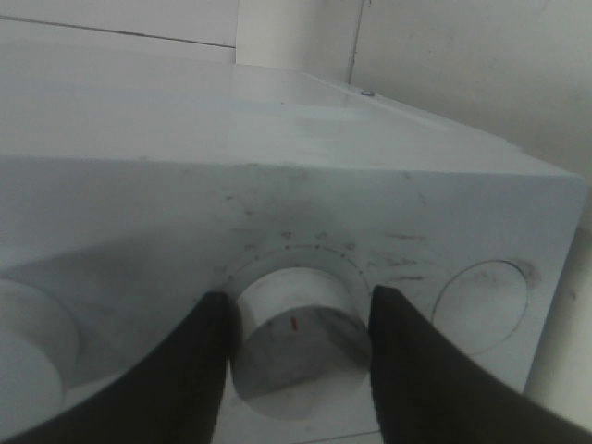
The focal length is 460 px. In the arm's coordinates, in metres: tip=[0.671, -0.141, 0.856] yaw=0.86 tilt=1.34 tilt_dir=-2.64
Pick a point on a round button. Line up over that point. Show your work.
Round button: at (479, 309)
Where the gripper would land: (296, 324)
Error right in the picture ≈ -0.011 m (as if seen from straight overhead; perspective puts the point's pixel right of the landing spot)
Error up in the picture ≈ -0.002 m
Picture right, in the arm's axes = (cos(yaw), sin(yaw)) = (cos(0.86), sin(0.86)) = (0.652, 0.758)
Picture up, in the arm's axes = (-sin(yaw), cos(yaw)) = (-0.758, 0.652)
Move = error right · picture right + error up · picture up = -0.011 · (0.652, 0.758) + (-0.002) · (-0.758, 0.652) = (-0.006, -0.010) m
Target = tip + move = (0.671, -0.141) + (-0.006, -0.010) = (0.665, -0.151) m
Length of the move = √((-0.006)² + (-0.010)²) = 0.012 m
Lined up before the move (within 0.02 m)? 0.012 < 0.02, so yes
